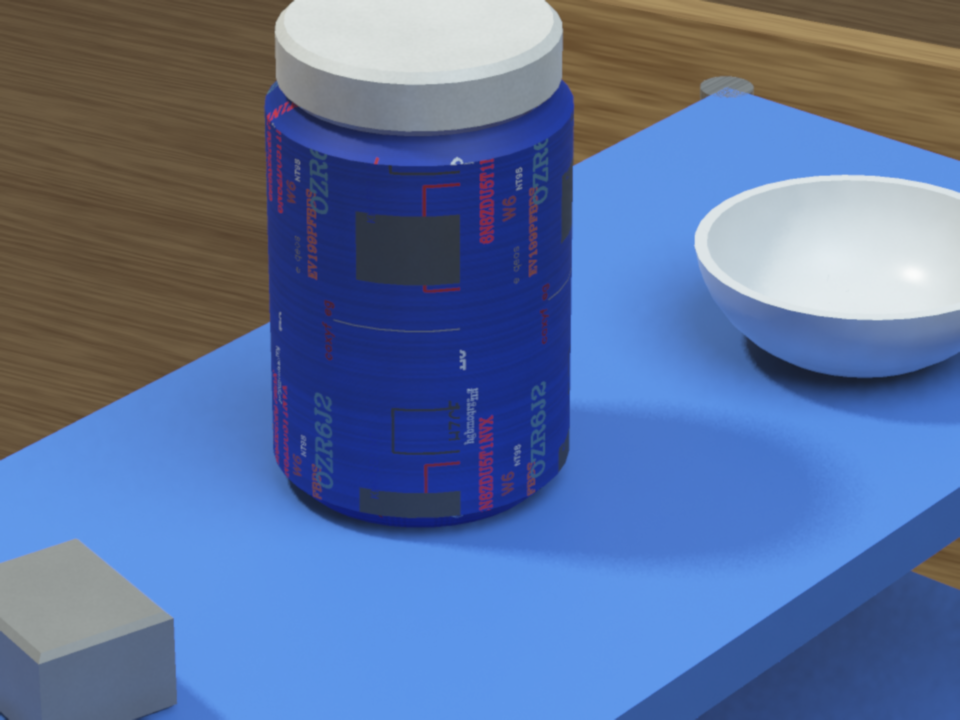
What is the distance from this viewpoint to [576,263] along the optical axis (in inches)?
40.62

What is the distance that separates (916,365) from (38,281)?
2.797 m

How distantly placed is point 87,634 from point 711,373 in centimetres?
21.4

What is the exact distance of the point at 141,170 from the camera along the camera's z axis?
3928 mm

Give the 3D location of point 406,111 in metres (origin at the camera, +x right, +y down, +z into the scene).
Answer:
(-0.016, -0.053, 0.859)

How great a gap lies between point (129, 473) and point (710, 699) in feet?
0.506

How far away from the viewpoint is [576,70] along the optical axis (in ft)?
5.258

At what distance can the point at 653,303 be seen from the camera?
39.82 inches

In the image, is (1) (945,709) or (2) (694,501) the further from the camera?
(1) (945,709)

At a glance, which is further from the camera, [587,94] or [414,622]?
[587,94]

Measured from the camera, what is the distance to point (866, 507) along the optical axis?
919 mm

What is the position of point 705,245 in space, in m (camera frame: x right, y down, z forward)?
(0.055, -0.028, 0.979)

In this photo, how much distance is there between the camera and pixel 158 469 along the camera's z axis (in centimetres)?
93.4

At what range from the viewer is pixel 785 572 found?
89.2 cm

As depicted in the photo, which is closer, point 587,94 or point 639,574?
point 639,574

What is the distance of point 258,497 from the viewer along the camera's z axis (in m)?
0.922

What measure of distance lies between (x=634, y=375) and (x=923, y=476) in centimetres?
8.3
